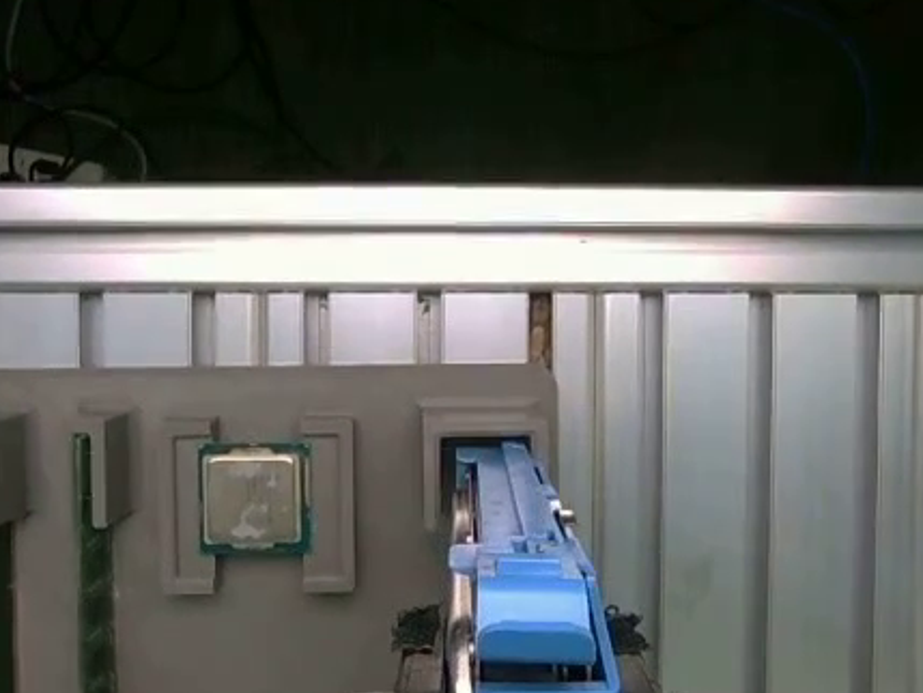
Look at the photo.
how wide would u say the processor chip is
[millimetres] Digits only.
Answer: 36
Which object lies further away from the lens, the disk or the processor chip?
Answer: processor chip
